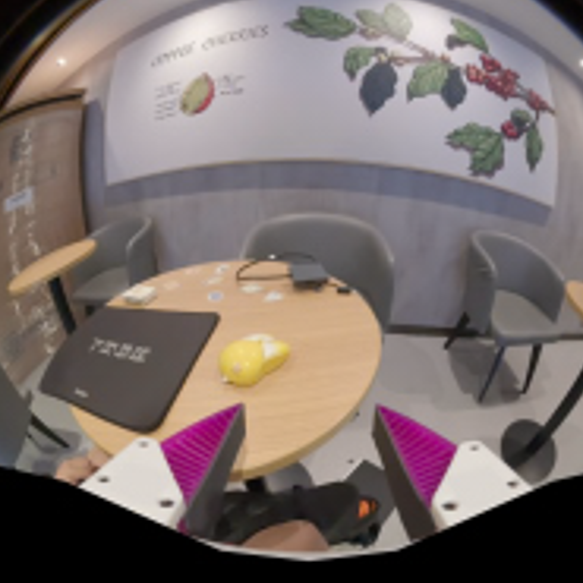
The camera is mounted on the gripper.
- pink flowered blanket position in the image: Not in frame
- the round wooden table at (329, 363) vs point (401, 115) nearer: round wooden table at (329, 363)
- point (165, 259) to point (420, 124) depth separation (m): 0.69
